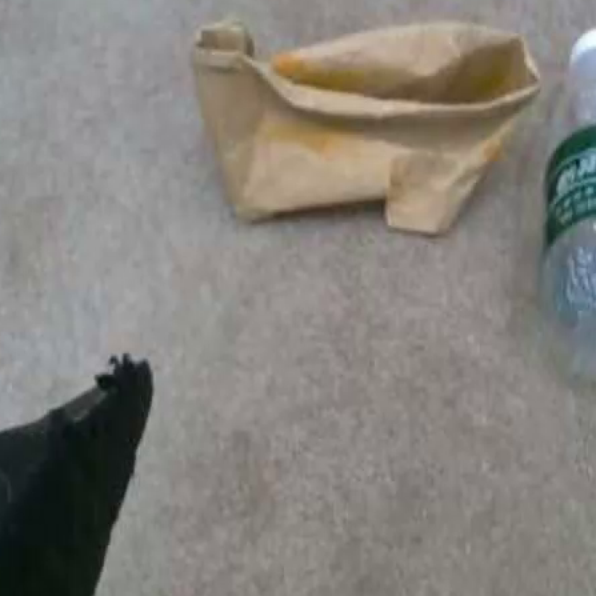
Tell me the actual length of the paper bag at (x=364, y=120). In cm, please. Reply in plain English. around 17.2cm
